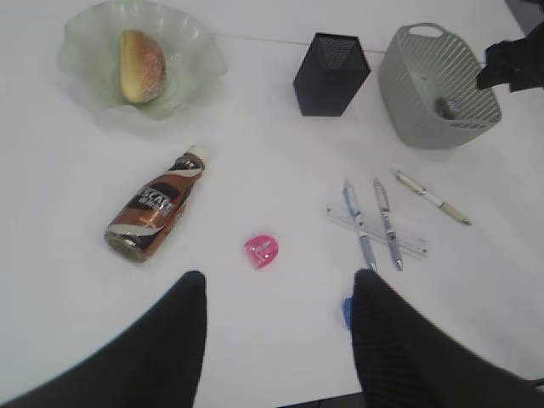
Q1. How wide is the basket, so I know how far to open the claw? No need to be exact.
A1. around 18 cm

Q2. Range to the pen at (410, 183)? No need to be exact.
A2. around 66 cm

